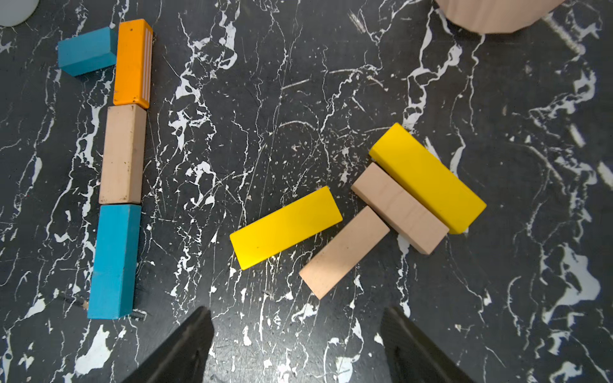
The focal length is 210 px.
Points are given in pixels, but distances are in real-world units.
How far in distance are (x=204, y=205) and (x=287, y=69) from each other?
0.478 ft

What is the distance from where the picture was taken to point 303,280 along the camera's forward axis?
0.17m

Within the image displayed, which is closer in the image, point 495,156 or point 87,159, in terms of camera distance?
point 495,156

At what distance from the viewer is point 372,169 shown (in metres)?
0.17

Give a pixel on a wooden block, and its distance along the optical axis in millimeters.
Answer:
(122, 153), 198 millimeters

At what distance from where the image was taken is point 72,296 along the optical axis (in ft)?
0.65

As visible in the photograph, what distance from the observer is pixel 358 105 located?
199 millimetres

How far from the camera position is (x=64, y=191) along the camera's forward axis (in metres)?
0.21

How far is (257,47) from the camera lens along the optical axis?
0.22 metres

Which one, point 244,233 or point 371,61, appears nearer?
point 244,233

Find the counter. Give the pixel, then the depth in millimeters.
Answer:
(265, 99), 208 millimeters

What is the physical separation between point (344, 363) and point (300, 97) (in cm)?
21.6

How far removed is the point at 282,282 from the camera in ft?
0.60

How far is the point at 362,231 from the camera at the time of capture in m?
0.17

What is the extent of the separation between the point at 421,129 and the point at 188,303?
25.0 cm

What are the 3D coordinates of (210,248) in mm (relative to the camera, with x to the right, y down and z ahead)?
(-78, 45, 192)

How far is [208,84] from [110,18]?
0.15 metres

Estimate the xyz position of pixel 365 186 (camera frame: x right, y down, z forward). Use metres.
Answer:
(0.055, -0.006, 0.174)

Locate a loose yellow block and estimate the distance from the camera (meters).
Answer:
[284, 229], 0.175 meters

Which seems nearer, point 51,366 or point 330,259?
point 330,259
